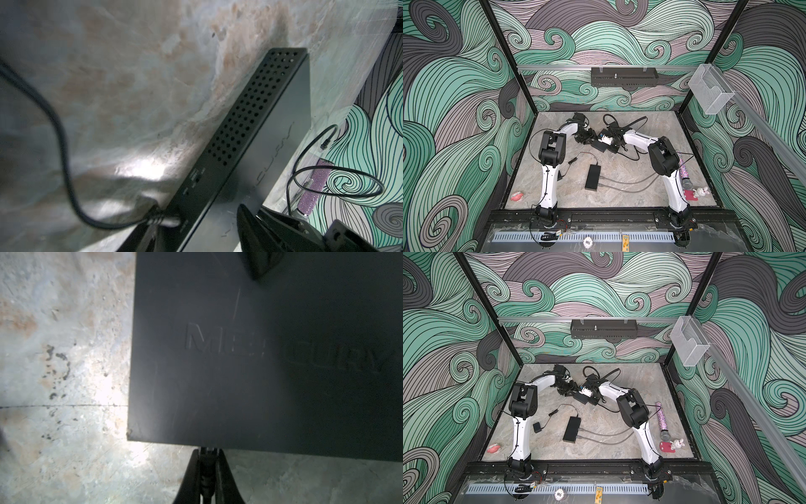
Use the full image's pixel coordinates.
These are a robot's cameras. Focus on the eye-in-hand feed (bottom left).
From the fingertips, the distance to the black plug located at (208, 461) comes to 1.5 centimeters.
